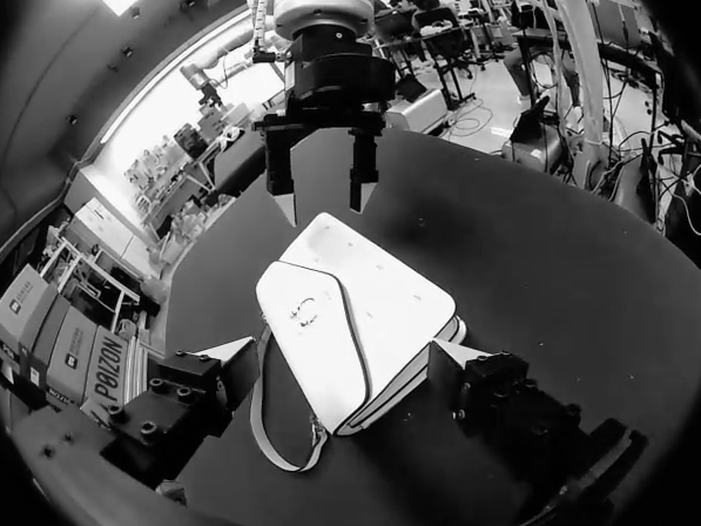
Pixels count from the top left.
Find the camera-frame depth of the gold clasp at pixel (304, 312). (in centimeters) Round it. 22 cm
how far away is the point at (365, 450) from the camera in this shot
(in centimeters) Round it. 17 cm
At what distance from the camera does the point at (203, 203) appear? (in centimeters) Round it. 370 cm
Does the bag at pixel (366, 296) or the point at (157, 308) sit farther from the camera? the point at (157, 308)
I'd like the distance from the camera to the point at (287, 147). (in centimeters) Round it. 20 cm
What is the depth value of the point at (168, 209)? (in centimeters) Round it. 361 cm
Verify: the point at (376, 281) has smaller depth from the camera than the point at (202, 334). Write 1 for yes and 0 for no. 1
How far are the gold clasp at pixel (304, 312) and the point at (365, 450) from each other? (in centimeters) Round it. 14 cm
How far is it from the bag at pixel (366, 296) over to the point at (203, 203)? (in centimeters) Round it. 446 cm
